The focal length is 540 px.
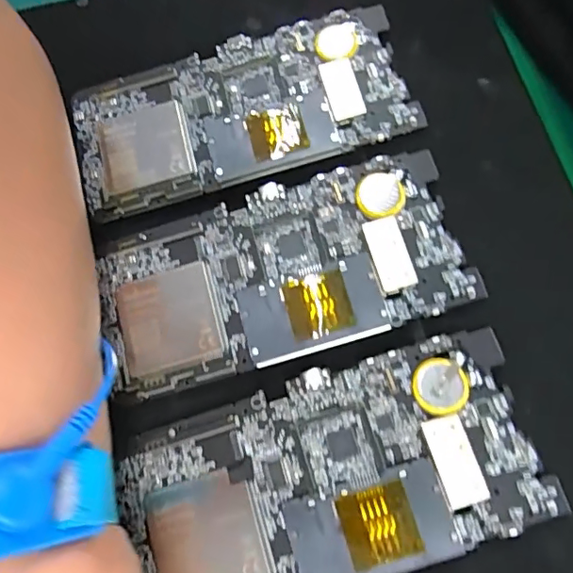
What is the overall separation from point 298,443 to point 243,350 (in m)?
0.043

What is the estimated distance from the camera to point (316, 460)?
204 mm

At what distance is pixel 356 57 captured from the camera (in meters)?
0.249

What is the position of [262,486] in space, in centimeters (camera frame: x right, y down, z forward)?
(-0.9, 7.6, 20.4)

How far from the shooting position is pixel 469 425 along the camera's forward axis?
0.200 metres

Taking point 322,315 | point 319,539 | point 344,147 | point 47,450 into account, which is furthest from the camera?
point 344,147

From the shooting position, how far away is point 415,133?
240 mm

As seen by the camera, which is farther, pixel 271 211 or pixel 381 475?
pixel 271 211

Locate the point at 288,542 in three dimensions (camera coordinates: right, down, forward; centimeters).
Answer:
(0.1, 9.3, 19.7)

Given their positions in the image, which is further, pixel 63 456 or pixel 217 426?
pixel 217 426

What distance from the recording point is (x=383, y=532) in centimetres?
19.2

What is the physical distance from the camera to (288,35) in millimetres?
257

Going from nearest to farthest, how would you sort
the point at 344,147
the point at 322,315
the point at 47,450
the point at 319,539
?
the point at 47,450 → the point at 319,539 → the point at 322,315 → the point at 344,147

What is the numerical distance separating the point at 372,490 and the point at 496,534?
0.146 feet

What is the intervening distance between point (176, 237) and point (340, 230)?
2.80 inches

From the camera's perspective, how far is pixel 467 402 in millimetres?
202

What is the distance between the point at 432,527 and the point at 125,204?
0.182 m

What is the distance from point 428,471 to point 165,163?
0.557 ft

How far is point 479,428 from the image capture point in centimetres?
20.0

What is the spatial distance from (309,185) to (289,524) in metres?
0.137

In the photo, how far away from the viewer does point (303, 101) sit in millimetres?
247

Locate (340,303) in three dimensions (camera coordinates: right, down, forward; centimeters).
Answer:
(2.2, 0.7, 21.8)

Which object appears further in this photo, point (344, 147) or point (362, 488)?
point (344, 147)
